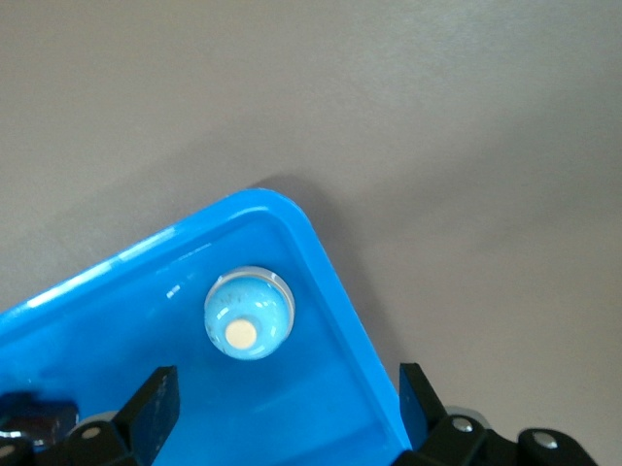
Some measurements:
Camera distance of the light blue dome bell?
24.6 cm
Give me the width of the light blue dome bell, please.
6.0 cm
